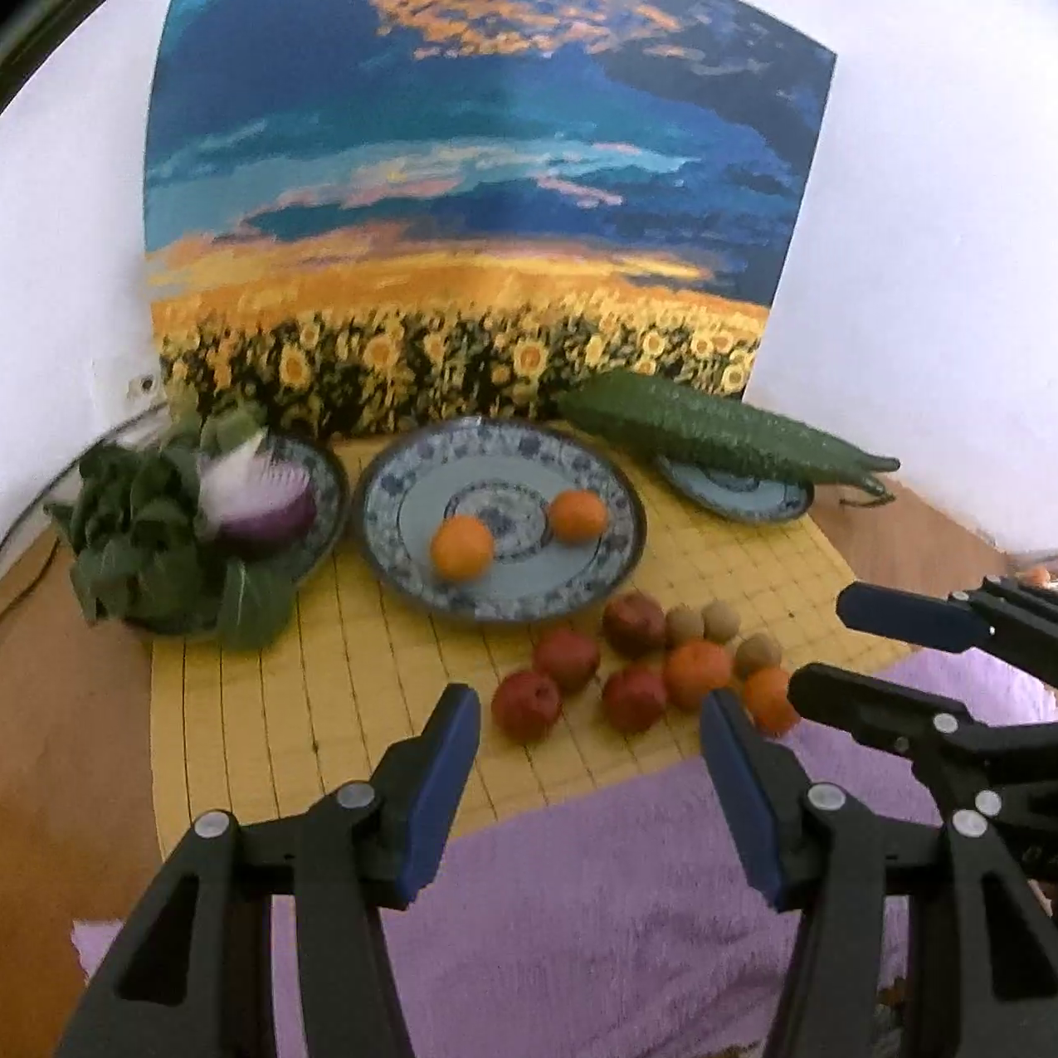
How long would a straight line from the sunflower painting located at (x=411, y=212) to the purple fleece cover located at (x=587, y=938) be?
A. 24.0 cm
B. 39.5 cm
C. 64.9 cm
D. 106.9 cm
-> B
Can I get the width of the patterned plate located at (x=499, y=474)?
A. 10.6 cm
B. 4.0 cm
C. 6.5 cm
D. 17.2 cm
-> D
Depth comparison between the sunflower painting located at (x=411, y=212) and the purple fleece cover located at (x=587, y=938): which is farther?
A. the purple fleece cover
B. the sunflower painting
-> B
